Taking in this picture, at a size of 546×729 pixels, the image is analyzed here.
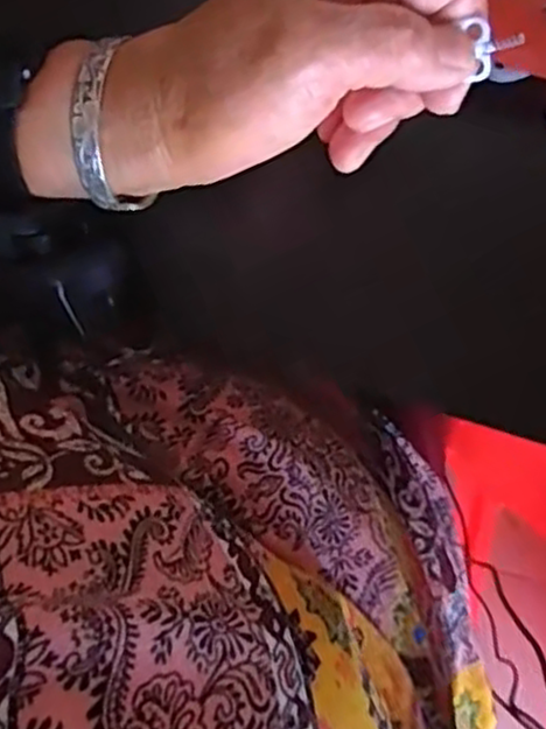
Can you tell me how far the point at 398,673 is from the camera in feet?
1.014

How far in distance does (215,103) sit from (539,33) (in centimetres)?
16.9

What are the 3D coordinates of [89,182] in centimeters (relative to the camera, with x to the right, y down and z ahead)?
(-5.5, -5.6, 24.2)

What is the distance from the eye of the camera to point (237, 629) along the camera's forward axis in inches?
8.68

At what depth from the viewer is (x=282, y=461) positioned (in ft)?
1.014

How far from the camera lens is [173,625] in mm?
211

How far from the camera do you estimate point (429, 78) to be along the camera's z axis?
0.221 metres

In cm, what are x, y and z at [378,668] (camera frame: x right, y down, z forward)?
(3.8, 10.5, 30.2)

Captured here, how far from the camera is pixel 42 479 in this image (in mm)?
235

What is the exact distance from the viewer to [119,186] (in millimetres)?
247

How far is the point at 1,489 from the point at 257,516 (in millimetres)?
98

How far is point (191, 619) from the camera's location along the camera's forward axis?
0.215m

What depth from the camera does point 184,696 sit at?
0.680 feet

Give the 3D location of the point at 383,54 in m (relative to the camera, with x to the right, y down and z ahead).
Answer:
(0.030, -0.084, 0.207)
